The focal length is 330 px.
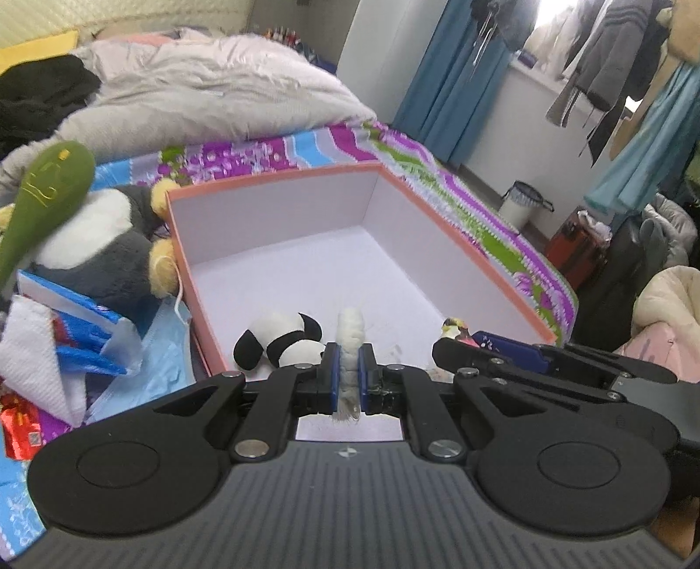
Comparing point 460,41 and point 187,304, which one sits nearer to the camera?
point 187,304

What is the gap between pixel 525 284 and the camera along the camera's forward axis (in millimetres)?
564

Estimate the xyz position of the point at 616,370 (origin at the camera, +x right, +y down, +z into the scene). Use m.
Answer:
(0.148, 0.053, 0.130)

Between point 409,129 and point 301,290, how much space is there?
2246mm

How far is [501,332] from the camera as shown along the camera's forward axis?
1.191ft

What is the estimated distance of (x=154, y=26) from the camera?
1.050 m

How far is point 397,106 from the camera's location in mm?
2214

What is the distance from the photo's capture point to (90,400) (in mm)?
230

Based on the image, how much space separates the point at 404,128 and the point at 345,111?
169.3cm

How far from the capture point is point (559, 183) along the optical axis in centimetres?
176.1

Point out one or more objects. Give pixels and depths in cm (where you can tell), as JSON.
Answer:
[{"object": "green plush club", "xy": [44, 193]}, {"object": "white fluffy plush strip", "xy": [350, 328], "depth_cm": 15.6}, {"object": "red packet", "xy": [18, 425]}, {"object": "blue mask", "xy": [162, 350], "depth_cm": 28.7}, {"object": "grey penguin plush", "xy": [101, 250], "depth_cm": 25.2}, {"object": "orange box", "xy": [276, 180], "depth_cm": 38.1}]

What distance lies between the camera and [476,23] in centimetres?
132.4

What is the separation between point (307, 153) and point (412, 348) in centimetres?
46.0

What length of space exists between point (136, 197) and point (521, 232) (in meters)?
2.174

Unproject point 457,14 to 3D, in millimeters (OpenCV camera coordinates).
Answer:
(738, -1777, 1609)

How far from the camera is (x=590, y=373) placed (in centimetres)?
14.3

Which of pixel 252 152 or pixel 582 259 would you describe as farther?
pixel 582 259

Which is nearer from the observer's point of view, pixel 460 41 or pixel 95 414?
pixel 95 414
